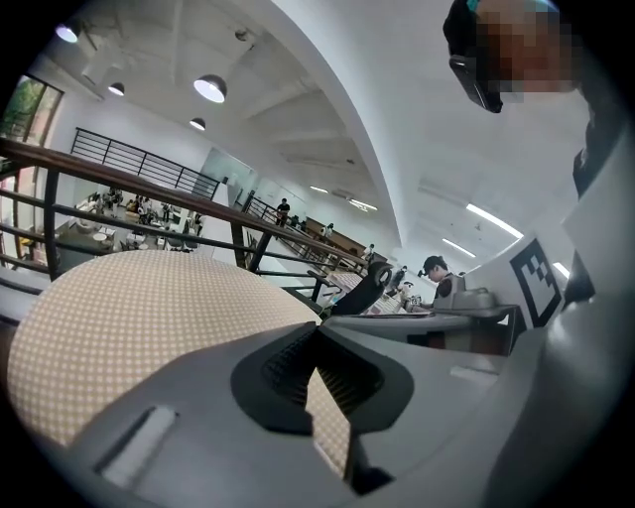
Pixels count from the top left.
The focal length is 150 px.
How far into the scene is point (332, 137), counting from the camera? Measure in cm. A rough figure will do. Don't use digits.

Four hundred twenty-two centimetres.

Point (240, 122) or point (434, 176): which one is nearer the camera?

Point (434, 176).

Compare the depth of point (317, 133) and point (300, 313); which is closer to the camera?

Point (300, 313).

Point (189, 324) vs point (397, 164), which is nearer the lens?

Point (189, 324).

